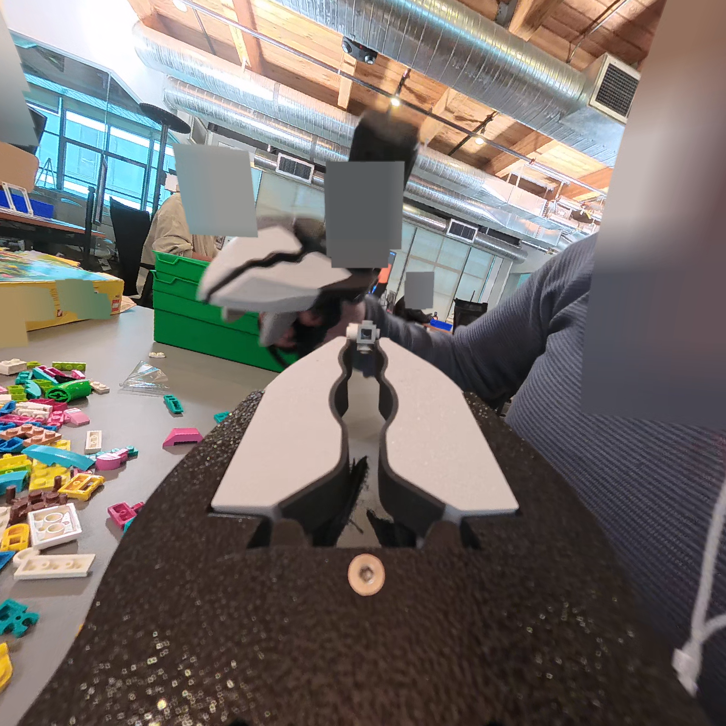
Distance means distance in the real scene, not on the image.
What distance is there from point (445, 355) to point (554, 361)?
0.512 ft

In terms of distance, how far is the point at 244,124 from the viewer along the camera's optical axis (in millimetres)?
4519

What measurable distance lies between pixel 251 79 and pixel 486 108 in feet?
9.57

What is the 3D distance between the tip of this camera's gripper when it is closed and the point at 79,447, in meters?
0.21

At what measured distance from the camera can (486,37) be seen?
6.802 ft

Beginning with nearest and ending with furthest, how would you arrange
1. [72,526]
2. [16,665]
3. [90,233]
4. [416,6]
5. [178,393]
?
[16,665], [72,526], [178,393], [90,233], [416,6]

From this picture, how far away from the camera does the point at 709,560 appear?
0.15m

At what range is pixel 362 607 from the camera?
46 millimetres

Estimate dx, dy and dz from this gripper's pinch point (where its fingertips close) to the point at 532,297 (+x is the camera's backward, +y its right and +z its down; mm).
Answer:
(-209, 197, -66)

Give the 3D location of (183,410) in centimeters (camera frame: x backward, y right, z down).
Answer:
(-28.3, -16.7, 4.4)

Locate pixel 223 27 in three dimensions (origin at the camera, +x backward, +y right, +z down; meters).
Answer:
(-3.762, -1.726, -4.145)

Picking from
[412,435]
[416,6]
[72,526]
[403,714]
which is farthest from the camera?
[416,6]

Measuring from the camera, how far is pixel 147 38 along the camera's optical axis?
3.49 m

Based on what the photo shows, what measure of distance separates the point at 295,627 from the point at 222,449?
44 millimetres

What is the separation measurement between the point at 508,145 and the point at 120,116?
542.0 centimetres

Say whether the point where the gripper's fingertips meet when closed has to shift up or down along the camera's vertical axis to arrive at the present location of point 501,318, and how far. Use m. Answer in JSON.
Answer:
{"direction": "up", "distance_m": 0.048}

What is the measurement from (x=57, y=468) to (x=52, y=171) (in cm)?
603.5

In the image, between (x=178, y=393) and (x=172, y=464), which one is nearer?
(x=172, y=464)

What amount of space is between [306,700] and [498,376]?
421mm

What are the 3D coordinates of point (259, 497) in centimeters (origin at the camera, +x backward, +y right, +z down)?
(-6.5, -2.2, 2.9)

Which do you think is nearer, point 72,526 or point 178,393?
point 72,526

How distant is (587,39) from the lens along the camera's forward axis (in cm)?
259.0

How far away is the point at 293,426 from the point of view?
0.08 metres

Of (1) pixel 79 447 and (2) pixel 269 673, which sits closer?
(2) pixel 269 673

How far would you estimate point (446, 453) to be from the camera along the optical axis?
0.07 meters

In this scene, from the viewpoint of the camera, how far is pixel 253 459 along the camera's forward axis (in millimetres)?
73

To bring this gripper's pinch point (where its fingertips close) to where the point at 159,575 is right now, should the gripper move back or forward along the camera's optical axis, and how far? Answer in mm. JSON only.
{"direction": "back", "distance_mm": 91}
